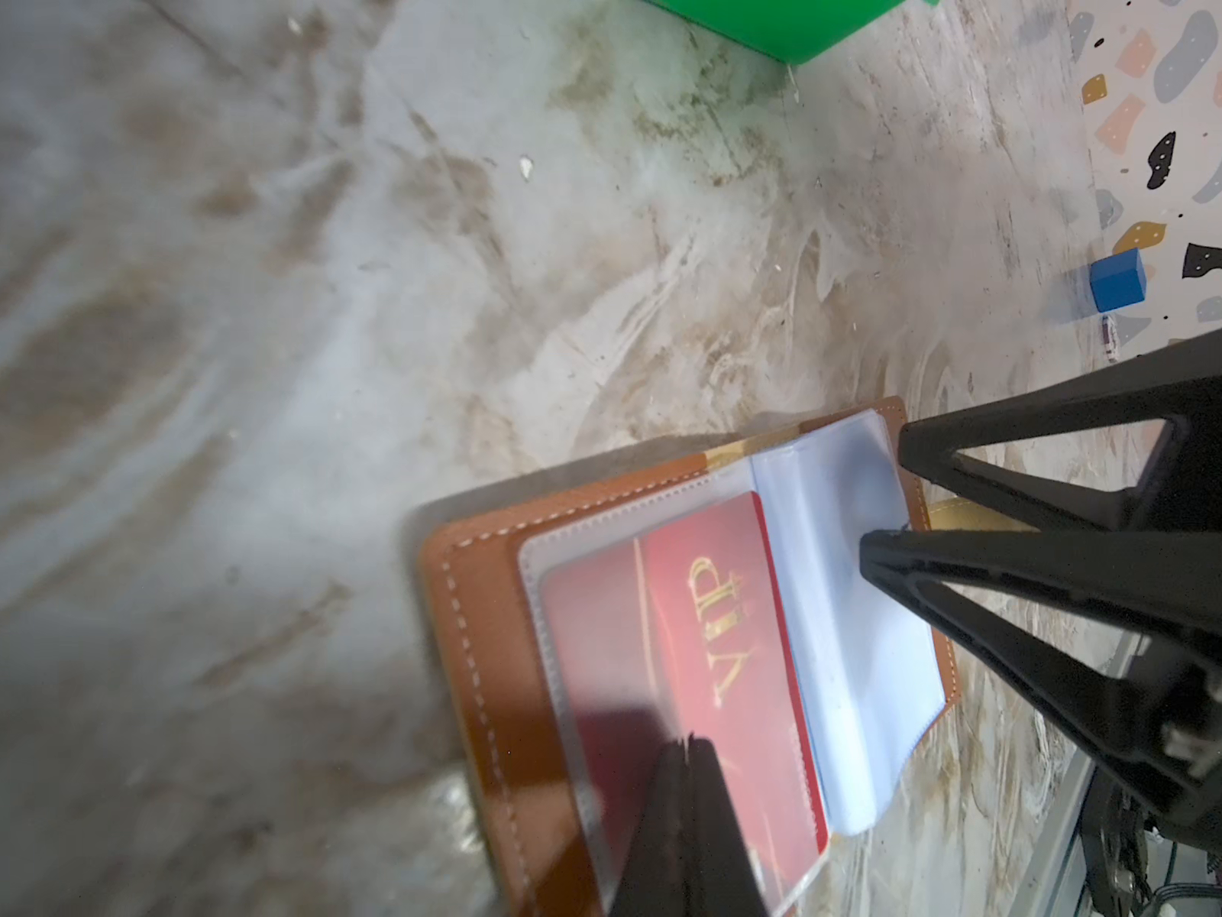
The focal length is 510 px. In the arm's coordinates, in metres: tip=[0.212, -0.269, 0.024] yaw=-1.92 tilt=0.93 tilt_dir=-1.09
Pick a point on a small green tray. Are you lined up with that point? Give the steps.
Small green tray: at (788, 30)
Where the gripper would land if lowered straight down: (643, 749)
Gap right in the image ≈ 0.036 m
Gap up in the image ≈ 0.173 m
Image right, in the arm's axes = (cos(yaw), sin(yaw)) = (cos(-1.92), sin(-1.92)) = (-0.342, -0.940)
Image up, in the arm's axes = (-sin(yaw), cos(yaw)) = (0.940, -0.342)
Move = gap right × image right + gap up × image up = 0.036 × (-0.342, -0.940) + 0.173 × (0.940, -0.342) = (0.150, -0.093) m
Target = tip + move = (0.212, -0.269) + (0.150, -0.093) = (0.362, -0.362) m
Distance to move = √(0.150² + (-0.093)²) = 0.176 m
Lined up (within 0.02 m)? 0.176 ≥ 0.02, so no
